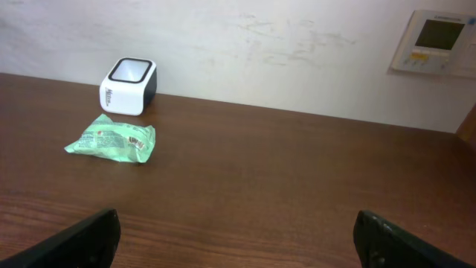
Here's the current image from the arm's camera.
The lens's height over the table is 247 mm.
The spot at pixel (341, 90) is 73 mm above the table.
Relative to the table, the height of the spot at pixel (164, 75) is 48 mm.
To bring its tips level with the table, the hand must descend 170 mm.
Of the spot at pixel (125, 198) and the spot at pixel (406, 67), the spot at pixel (406, 67) is higher.
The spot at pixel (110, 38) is 122 mm above the table.
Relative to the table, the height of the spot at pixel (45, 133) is 0 mm.
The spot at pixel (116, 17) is 169 mm above the table.
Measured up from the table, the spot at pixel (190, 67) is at 75 mm.
